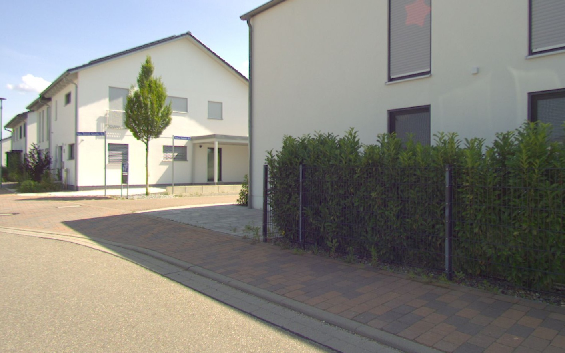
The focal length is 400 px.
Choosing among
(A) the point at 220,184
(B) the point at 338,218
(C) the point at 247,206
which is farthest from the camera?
(A) the point at 220,184

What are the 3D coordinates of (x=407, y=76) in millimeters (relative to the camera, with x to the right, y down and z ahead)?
(2641, -2058, 8207)

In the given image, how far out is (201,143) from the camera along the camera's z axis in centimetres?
2408

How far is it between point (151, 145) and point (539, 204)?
2230 cm

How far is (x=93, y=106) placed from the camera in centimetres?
2185

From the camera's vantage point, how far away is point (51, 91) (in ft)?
84.2

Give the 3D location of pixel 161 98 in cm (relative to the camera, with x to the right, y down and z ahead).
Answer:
(-564, -355, 1896)

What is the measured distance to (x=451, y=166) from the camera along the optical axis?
465 centimetres

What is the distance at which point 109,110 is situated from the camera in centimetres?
2236

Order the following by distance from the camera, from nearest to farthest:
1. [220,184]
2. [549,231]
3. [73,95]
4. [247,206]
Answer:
1. [549,231]
2. [247,206]
3. [73,95]
4. [220,184]

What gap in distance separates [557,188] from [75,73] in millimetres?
22184

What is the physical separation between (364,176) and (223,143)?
60.8 ft

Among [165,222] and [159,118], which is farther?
[159,118]

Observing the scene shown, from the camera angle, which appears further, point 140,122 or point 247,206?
point 140,122

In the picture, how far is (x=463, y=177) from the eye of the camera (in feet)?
14.9

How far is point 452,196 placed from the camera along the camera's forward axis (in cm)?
455

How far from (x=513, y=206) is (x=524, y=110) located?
290 centimetres

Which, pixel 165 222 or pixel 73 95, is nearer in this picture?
pixel 165 222

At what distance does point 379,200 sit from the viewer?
5424 mm

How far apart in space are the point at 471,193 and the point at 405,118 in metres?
4.13

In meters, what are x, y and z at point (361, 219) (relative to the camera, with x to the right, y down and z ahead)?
(1.14, 0.61, 5.74)

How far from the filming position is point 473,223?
4.50 m

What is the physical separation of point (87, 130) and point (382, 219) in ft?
66.5
